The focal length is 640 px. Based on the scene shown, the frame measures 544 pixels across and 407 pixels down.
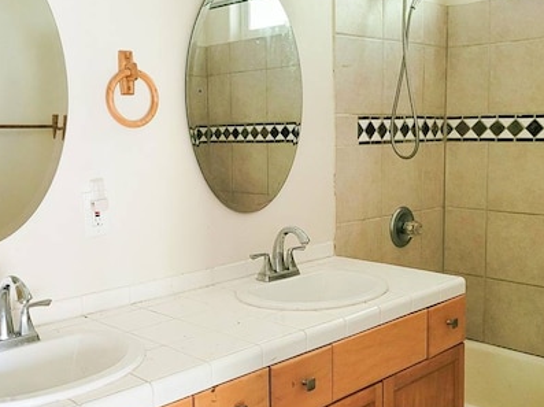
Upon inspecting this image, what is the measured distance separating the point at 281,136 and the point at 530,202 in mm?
1182

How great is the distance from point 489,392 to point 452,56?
1.49m

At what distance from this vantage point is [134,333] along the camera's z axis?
1.53m

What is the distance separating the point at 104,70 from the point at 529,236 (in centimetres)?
193

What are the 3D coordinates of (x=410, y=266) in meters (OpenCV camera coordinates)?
(0.61, 0.28, 2.84)

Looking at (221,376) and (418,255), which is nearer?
(221,376)

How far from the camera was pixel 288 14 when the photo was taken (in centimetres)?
222

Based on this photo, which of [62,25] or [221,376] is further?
[62,25]

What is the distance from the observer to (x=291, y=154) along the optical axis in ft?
7.48

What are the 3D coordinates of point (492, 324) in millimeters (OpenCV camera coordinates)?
(991, 543, 2899)

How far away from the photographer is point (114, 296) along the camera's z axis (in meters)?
1.75

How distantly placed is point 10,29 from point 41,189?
408mm

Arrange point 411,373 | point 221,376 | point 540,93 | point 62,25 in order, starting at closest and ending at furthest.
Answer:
point 221,376
point 62,25
point 411,373
point 540,93

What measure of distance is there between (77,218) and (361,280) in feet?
3.07

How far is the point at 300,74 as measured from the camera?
2281 mm

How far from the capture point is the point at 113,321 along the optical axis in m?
1.64

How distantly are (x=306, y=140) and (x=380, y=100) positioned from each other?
0.45 m

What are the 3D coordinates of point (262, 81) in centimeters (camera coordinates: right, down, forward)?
(-3, -42, 216)

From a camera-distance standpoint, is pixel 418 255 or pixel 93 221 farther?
pixel 418 255

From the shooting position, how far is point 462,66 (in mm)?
2890

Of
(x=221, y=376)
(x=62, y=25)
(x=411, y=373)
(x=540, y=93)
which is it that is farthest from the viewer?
(x=540, y=93)

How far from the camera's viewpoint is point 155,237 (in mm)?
1855

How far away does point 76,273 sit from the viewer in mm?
1673
